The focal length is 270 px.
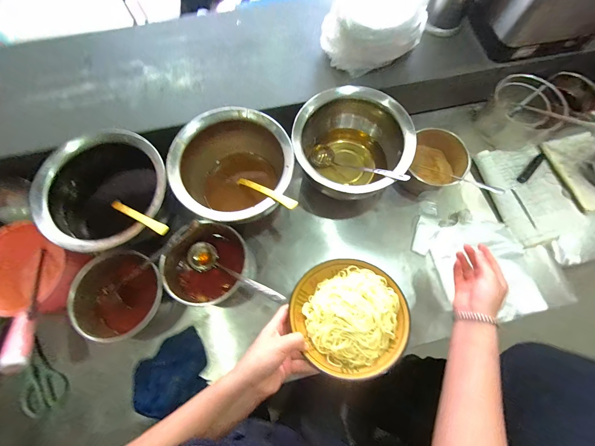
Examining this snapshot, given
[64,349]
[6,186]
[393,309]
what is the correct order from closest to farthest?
[393,309]
[64,349]
[6,186]

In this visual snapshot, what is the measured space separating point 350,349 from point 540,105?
2.670 ft

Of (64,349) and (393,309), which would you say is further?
(64,349)

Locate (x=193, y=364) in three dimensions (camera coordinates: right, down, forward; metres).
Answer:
(-0.217, 0.297, 0.569)

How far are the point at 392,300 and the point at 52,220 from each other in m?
0.651

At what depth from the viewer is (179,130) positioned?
583 millimetres

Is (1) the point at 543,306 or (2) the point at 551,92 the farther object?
(2) the point at 551,92

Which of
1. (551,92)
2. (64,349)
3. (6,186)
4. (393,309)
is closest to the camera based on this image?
(393,309)

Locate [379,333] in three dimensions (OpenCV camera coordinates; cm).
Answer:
(11.5, 15.5, 38.1)

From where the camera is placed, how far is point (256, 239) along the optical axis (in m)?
0.647

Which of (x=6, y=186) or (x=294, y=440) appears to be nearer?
(x=294, y=440)

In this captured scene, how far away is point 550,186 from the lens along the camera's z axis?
680mm

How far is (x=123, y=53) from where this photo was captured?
0.653 m

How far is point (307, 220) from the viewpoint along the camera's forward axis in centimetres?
68.4

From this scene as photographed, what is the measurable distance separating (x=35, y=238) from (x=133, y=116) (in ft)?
1.099

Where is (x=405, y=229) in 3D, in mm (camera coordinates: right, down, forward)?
(262, 16, 661)

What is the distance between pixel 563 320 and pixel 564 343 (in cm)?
11.3

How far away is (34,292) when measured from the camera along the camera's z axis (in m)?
0.525

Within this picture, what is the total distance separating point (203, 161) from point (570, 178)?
914mm

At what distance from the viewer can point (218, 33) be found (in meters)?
0.712

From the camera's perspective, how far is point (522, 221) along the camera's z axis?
0.640 metres

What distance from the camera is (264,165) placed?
2.409ft

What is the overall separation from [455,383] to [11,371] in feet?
2.289
